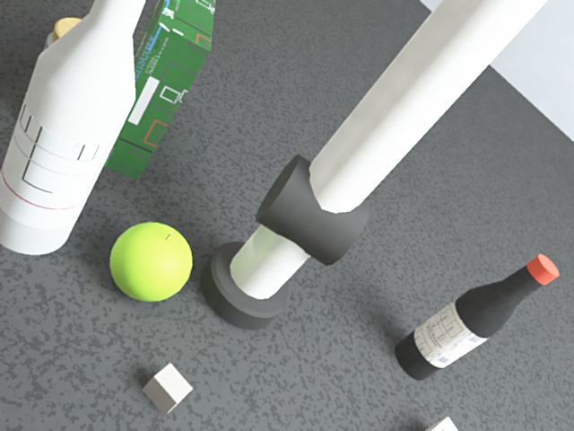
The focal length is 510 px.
How far is the spot at pixel (131, 135) away from the block at (167, 389) in centimetres? Number only.
29.4
Depth reading at the block at (167, 389) in centimetres? Number only.
44.3
depth of the bottle at (469, 320)
(in centimetres) Number only.
61.4
Does the spot at pixel (131, 135) appear closer to the camera than the spot at pixel (66, 169) in this picture? (Y/N)
N
Quick sanity check: the box at (161, 78) more than 30 cm out from the camera? (Y/N)
Y
